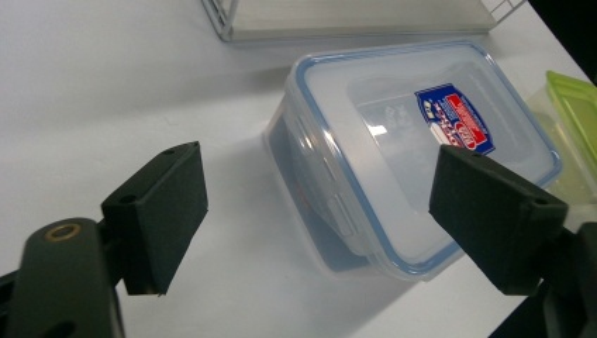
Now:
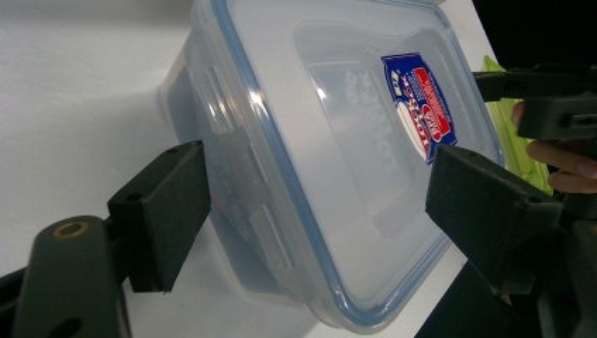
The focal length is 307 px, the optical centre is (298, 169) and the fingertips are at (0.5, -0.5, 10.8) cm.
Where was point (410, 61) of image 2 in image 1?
[442, 91]
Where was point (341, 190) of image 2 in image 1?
[388, 184]
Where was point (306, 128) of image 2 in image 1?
[359, 148]
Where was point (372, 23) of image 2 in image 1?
[408, 69]
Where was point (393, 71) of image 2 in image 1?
[426, 100]
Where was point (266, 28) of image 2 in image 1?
[331, 89]
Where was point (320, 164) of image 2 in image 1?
[371, 169]
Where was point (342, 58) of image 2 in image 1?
[382, 97]
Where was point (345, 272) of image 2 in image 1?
[394, 239]
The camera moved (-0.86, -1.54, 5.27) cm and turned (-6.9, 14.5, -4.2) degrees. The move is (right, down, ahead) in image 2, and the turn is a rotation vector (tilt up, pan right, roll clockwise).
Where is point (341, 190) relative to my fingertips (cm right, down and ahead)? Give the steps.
Match in image 1: (388, 184)
Lens distortion: small
With the camera's turn undone = (388, 184) rotated by (6.9, -14.5, 4.2) degrees = (308, 150)
Parallax in y = 150 - 190 = -40 px
Pixels from centre = 150 - 169 = -19 px
Depth = (focal length * move down - pixels from centre * move ahead) / parallax = (307 * (-1.54) - (-19) * 5.27) / (-40) = (-472.78 - (-100.13)) / (-40) = -372.65 / (-40) = 9.3 cm
Right of the camera = (x - centre x) * depth / focal length = (341 - 298) * 9.3 / 307 = 1.3 cm
Down from the camera = (y - centre y) * depth / focal length = (190 - 169) * 9.3 / 307 = 0.6 cm
Offset = (right, down, depth) - fingertips = (1.3, 0.6, 9.3) - (0.5, -0.5, 10.8) = (0.8, 1.1, -1.5) cm
Between the fingers? yes
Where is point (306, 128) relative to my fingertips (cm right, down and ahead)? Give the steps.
Match in image 1: (359, 148)
Lens distortion: small
With the camera's turn undone = (359, 148) rotated by (6.9, -14.5, 4.2) degrees = (284, 113)
Parallax in x = 284 - 306 = -22 px
Pixels from centre = 284 - 298 = -14 px
Depth = (focal length * move right - pixels from centre * move ahead) / parallax = (307 * (-0.86) - (-14) * 5.27) / (-22) = (-264.02 - (-73.78)) / (-22) = -190.24 / (-22) = 8.6 cm
Right of the camera = (x - centre x) * depth / focal length = (306 - 298) * 8.6 / 307 = 0.2 cm
Down from the camera = (y - centre y) * depth / focal length = (128 - 169) * 8.6 / 307 = -1.1 cm
Offset = (right, down, depth) - fingertips = (0.2, -1.1, 8.6) - (0.5, -0.5, 10.8) = (-0.3, -0.6, -2.2) cm
Between the fingers? maybe
